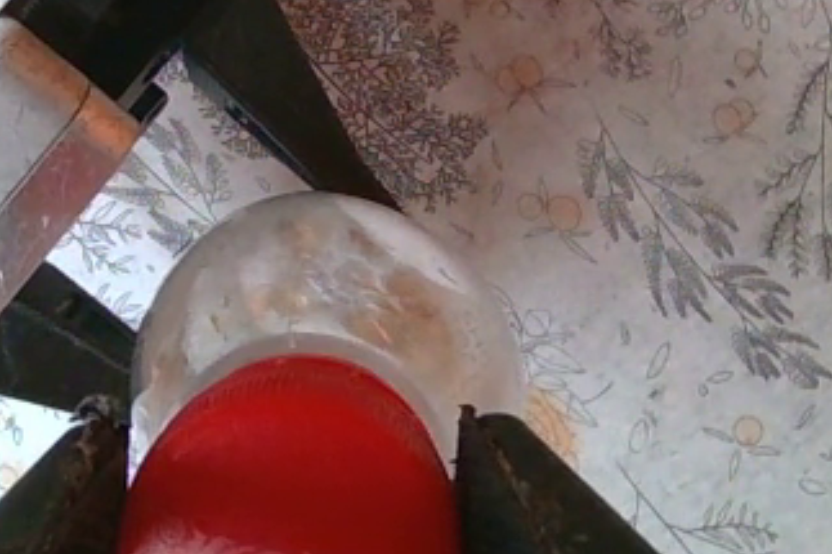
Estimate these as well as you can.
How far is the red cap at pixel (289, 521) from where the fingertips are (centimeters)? 1.1 centimeters.
